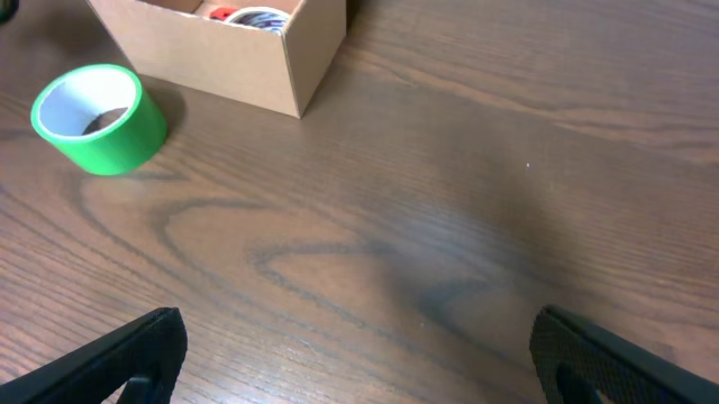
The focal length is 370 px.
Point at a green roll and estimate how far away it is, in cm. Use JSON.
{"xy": [101, 89], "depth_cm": 34.0}
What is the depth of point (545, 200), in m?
0.32
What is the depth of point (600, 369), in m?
0.07
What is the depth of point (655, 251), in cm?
30.0
